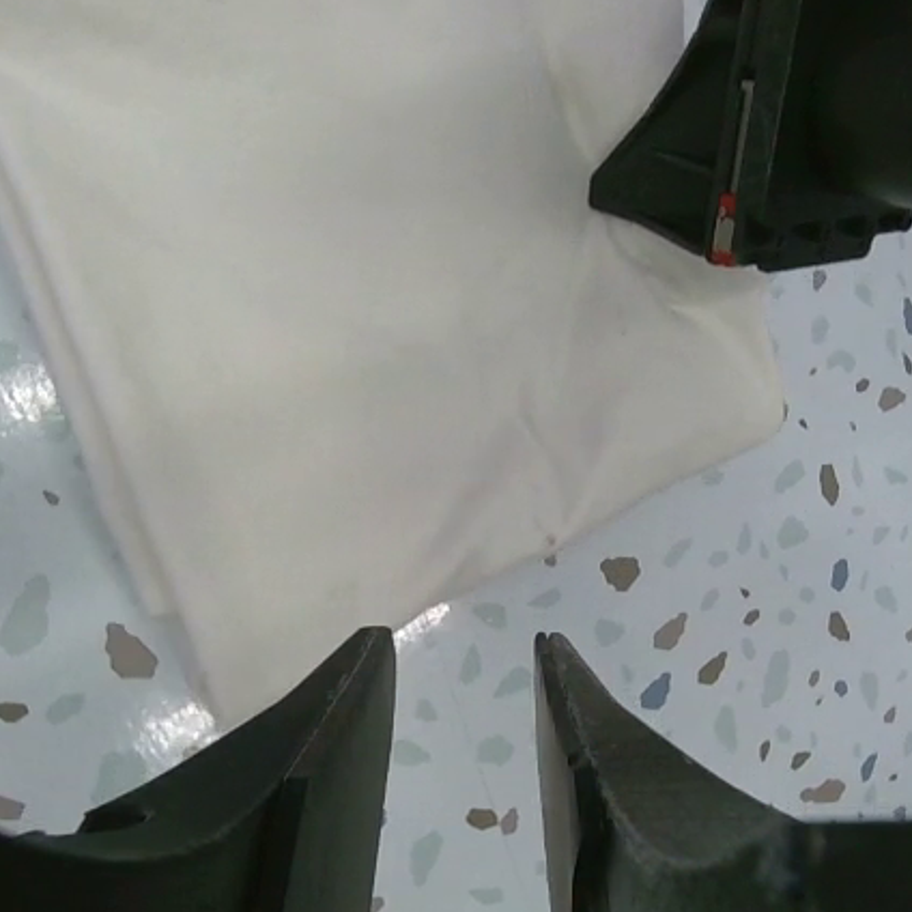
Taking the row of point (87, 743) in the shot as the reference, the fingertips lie above it.
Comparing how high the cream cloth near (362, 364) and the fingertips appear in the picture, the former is higher.
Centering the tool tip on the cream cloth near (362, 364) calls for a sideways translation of 4.1 centimeters left.
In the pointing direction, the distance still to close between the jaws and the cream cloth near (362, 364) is 14.6 centimeters.
